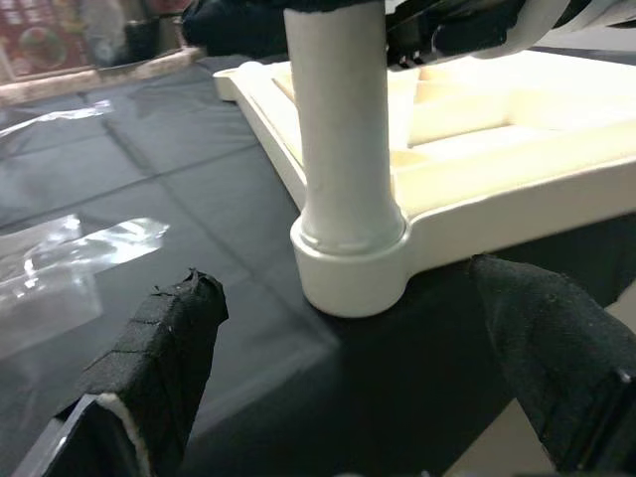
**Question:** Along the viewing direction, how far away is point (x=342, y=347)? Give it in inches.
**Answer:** About 7.4 inches

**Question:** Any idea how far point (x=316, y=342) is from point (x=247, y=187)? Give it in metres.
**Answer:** About 0.189 metres

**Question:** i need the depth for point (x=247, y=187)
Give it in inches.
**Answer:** About 13.6 inches

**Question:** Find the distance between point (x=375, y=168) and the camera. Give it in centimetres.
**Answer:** About 16.6 centimetres

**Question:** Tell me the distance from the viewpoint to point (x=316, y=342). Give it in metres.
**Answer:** About 0.191 metres

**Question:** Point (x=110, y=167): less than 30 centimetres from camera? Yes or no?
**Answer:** No

